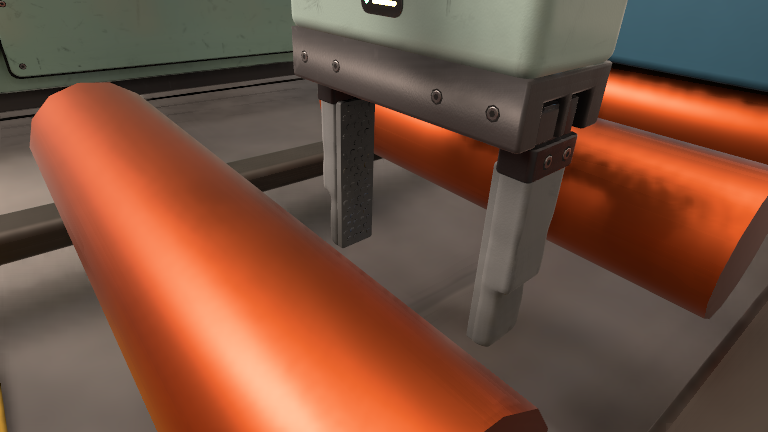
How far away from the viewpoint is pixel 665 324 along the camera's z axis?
26.1 cm

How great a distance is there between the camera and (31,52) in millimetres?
409

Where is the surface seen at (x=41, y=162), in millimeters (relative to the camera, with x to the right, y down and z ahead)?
(-143, -22, 195)

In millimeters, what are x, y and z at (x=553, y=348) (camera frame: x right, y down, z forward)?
(88, 69, 242)

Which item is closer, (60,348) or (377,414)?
(377,414)

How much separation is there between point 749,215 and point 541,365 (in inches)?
4.62

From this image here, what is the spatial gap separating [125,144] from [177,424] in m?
0.108

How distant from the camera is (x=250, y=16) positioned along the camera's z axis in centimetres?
51.7

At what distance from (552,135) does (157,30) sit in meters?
0.457

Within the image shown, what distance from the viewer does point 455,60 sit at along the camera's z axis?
0.433ft

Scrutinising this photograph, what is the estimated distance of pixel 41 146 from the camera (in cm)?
19.5

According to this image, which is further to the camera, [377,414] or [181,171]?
[181,171]

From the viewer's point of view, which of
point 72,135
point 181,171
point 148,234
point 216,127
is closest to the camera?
point 148,234

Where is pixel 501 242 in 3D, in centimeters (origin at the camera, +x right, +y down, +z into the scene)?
(3.9, 0.9, 15.6)

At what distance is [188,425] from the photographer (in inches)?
3.26

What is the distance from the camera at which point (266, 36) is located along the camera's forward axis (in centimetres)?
53.8

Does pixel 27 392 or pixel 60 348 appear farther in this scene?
pixel 60 348

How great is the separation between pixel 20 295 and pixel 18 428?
0.324ft

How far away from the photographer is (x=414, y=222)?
1.148 feet

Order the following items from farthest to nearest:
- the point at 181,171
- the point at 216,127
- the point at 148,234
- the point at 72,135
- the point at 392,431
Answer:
the point at 216,127
the point at 72,135
the point at 181,171
the point at 148,234
the point at 392,431

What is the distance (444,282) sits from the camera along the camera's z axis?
28.7 centimetres

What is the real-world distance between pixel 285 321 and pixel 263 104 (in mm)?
555

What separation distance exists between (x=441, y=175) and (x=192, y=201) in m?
0.146
